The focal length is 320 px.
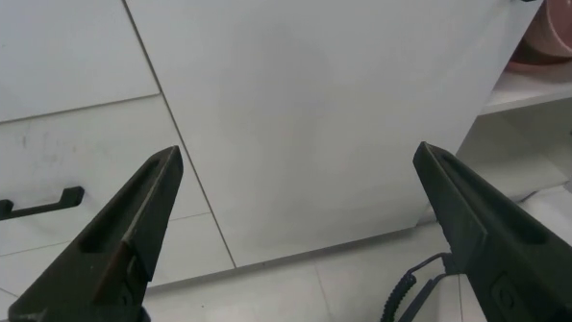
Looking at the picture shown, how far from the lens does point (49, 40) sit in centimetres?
22.2

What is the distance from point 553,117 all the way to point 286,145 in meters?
0.680

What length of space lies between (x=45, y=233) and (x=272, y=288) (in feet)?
1.508

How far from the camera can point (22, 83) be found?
241 mm

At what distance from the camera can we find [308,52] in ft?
0.931

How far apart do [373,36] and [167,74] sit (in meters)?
0.188

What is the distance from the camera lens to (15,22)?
209mm

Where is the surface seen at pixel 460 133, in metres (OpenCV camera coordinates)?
(0.254, -0.041, 0.459)

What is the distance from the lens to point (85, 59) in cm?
23.8

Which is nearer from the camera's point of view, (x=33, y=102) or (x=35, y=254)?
(x=33, y=102)

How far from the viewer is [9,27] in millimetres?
210

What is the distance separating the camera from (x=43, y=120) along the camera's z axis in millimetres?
270

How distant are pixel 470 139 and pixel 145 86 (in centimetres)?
79.9

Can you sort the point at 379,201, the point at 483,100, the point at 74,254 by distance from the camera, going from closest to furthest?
the point at 74,254 → the point at 483,100 → the point at 379,201

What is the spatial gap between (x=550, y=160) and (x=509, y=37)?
1.804ft

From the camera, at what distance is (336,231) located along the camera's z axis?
61.6cm

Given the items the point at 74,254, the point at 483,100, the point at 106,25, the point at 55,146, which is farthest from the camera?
the point at 483,100

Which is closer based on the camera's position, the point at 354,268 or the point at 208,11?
the point at 208,11

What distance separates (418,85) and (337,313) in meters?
0.519

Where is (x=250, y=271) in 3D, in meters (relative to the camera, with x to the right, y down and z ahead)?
(-0.086, 0.260, 0.723)

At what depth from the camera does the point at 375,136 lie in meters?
0.406

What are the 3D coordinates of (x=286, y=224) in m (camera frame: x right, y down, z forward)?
(0.000, 0.108, 0.532)

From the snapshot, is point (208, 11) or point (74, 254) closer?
point (74, 254)
